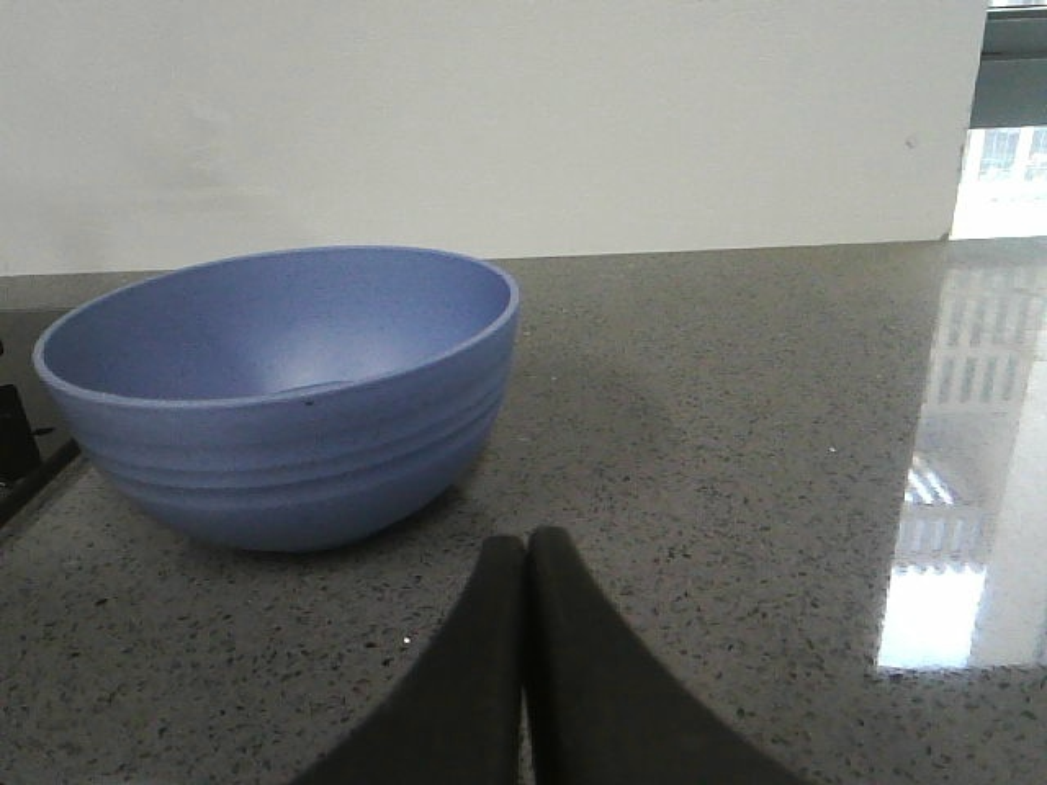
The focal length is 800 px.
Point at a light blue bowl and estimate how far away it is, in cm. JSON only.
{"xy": [282, 401], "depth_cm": 19.7}
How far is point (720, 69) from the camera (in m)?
0.537
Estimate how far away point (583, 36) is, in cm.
52.7
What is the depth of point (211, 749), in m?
0.193
